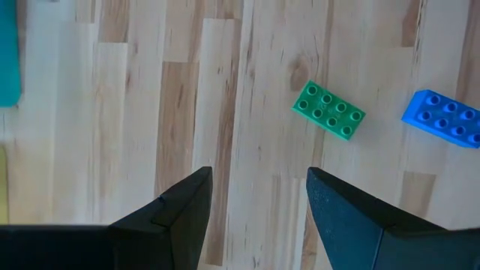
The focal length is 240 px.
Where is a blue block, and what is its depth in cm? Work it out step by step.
Location: (440, 115)
Edges: (439, 136), (455, 100)
Size in pixels = √((455 − 439)² + (136 − 100)²) = 39 px
Physical size ≈ 3.4 cm
Distance = focal length × physical size / size in pixels = 240 × 3.4 / 39 = 20.9 cm
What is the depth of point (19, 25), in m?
0.29
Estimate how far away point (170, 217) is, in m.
0.06
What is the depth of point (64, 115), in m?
0.29
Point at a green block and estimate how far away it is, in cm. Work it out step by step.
Location: (319, 105)
Edges: (300, 94), (356, 127)
Size in pixels = √((356 − 300)² + (127 − 94)²) = 65 px
Physical size ≈ 6.3 cm
Distance = focal length × physical size / size in pixels = 240 × 6.3 / 65 = 23.3 cm
